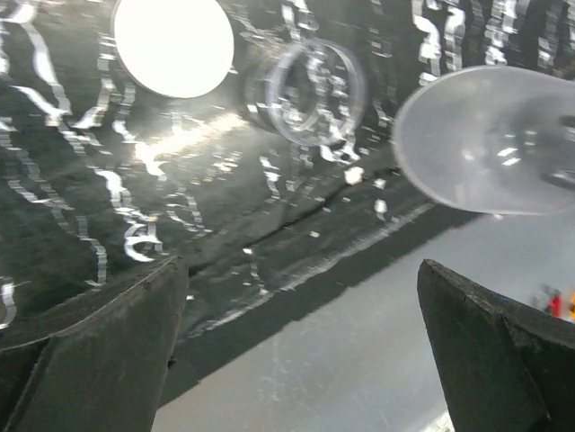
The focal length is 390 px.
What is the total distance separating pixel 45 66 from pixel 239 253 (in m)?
0.222

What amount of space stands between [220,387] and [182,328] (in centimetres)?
9.6

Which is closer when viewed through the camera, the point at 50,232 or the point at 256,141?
the point at 50,232

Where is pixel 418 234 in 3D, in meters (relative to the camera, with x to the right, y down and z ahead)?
(0.171, 0.024, 0.498)

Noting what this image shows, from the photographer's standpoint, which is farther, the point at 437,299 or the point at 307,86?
the point at 307,86

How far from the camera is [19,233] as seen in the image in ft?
0.997

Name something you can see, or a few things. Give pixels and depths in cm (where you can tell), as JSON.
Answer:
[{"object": "scoop", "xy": [509, 139], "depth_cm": 14.4}, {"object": "small clear jar", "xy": [315, 89]}]

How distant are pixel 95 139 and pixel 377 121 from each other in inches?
10.68

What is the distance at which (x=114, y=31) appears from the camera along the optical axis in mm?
287

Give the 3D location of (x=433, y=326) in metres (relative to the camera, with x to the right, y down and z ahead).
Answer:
(0.050, 0.038, 0.130)

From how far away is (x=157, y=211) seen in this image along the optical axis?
345 mm

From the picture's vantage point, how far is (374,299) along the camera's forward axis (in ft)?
1.649

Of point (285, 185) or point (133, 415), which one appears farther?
point (285, 185)

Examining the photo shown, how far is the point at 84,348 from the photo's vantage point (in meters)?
0.083

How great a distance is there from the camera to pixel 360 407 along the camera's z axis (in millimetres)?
572

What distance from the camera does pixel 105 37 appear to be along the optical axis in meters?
0.286

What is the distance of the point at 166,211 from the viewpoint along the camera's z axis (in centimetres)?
34.8

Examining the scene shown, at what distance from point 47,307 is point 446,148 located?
338 mm
